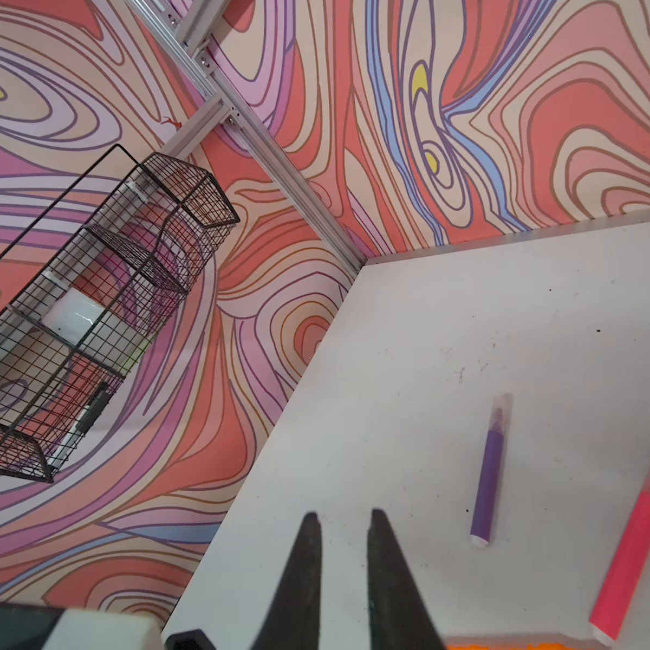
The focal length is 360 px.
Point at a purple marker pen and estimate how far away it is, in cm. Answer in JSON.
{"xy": [503, 402], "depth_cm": 37.9}
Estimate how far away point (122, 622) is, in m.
0.083
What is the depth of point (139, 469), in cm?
55.6
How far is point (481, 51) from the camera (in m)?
0.400
